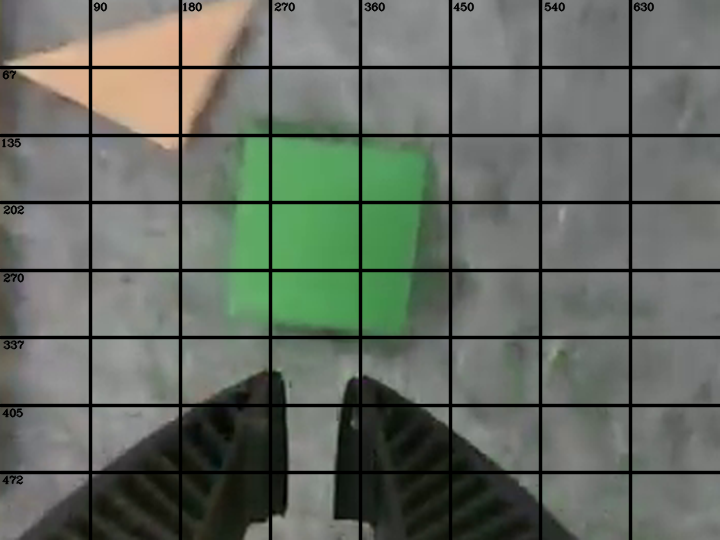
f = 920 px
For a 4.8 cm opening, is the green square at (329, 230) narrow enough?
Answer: yes
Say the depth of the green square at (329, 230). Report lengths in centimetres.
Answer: I'd say 18.0 cm.
